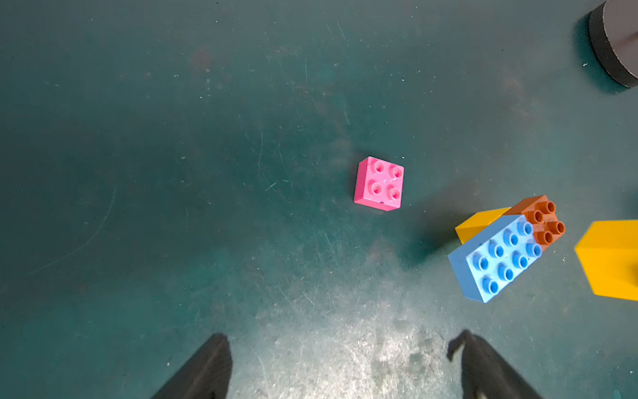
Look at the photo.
Operator: Say whether the pink brick @ (379, 183) is located less than 30 centimeters from the camera that shot this. Answer in JSON.
Robot: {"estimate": true}
Operator: How far from the camera would you say point (488, 100) is (centimeters)? Answer in JSON.
Robot: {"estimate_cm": 29.7}
Operator: Say how far point (345, 248) is from point (498, 307). (in centimeters) Answer in JSON.
Robot: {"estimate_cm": 15.0}
Operator: What's the camera depth reading for point (63, 69) (centimeters)? Answer in JSON.
Robot: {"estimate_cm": 19.7}
Operator: Please report the distance between the lens and point (499, 311). (in centimeters) Answer in JSON.
Robot: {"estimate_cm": 26.0}
Operator: How distant is the pink brick @ (379, 183) from point (289, 81) (centimeters)? Answer in JSON.
Robot: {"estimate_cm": 10.2}
Operator: Point (488, 100) from point (499, 311), distance (centimeters)? Answer in JSON.
Robot: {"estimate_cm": 19.1}
Operator: How far off is point (63, 69) from point (354, 314) (centimeters)? Answer in JSON.
Robot: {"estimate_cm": 23.7}
